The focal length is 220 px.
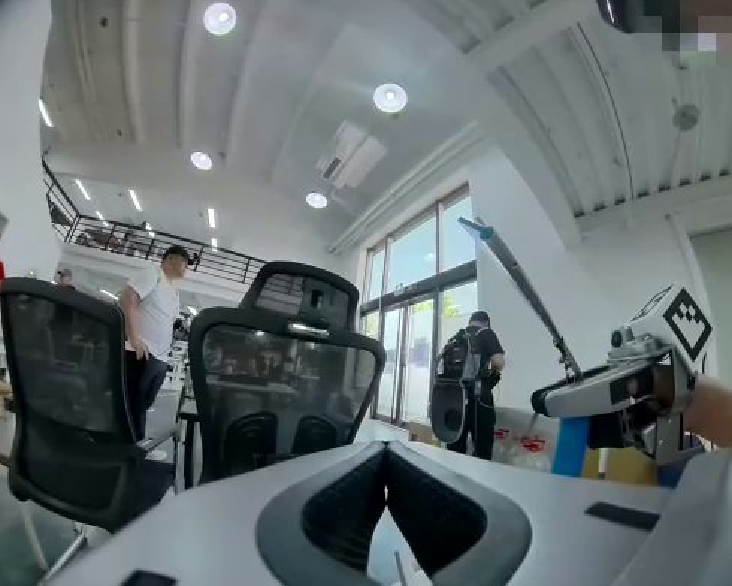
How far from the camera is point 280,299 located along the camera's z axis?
545 mm

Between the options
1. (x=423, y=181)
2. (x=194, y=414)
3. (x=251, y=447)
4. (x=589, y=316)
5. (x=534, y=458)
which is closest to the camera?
(x=251, y=447)

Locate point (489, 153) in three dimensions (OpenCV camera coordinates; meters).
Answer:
(1.889, -2.301, 3.108)

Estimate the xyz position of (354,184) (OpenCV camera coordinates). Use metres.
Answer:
(-0.268, -2.437, 4.956)

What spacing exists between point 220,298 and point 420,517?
573.0cm

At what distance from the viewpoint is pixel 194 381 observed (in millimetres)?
417

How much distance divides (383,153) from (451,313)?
327.1 cm

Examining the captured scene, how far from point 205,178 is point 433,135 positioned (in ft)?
16.35

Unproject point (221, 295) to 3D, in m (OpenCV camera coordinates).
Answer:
(-3.240, -0.032, 4.702)

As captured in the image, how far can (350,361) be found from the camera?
588 mm

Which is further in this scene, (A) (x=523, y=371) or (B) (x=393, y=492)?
(A) (x=523, y=371)

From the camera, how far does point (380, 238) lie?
5610 millimetres

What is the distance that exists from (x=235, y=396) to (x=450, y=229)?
160.93 inches

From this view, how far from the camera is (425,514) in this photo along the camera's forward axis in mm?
58

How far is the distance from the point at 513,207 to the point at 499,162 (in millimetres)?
901

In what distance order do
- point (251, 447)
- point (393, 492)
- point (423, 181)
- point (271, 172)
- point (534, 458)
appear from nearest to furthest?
point (393, 492) → point (251, 447) → point (534, 458) → point (423, 181) → point (271, 172)

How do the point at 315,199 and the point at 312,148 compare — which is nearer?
the point at 312,148

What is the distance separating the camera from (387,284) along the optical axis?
5070 mm

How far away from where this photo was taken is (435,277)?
375.5cm

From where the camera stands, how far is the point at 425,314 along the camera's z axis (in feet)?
12.64

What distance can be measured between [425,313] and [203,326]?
371.2 cm

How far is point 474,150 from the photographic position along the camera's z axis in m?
3.36

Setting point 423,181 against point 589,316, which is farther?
point 423,181
